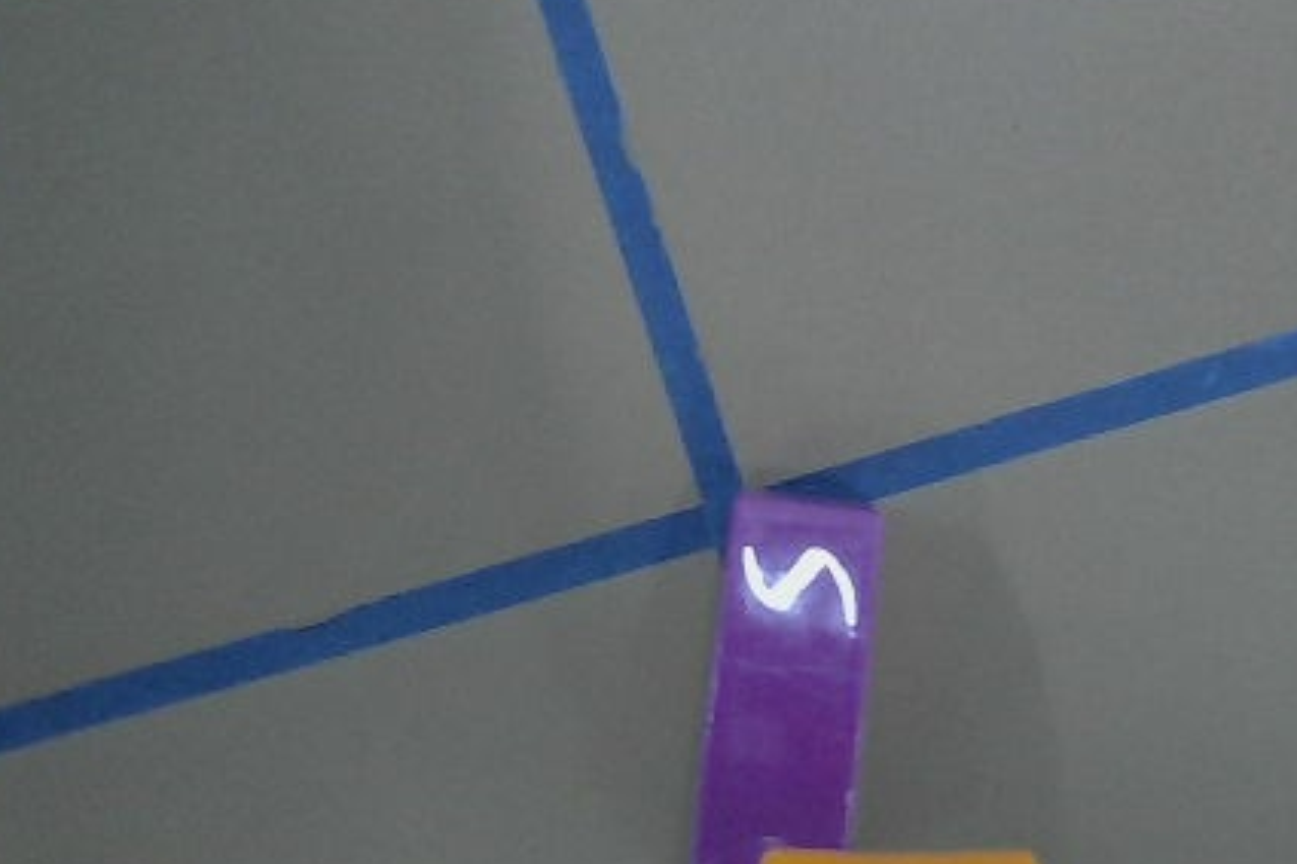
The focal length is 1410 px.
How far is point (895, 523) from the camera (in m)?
0.309
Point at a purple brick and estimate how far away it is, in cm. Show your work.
Location: (804, 560)
Edges: (707, 739), (858, 756)
Size in pixels = sqrt((858 - 707)^2 + (756 - 739)^2) = 152 px
Actual size: about 3.0 cm
Distance from the camera = focal length * actual size / size in pixels = 1410 * 3.0 / 152 = 27.8 cm
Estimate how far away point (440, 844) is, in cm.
31.8
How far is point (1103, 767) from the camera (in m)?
0.312
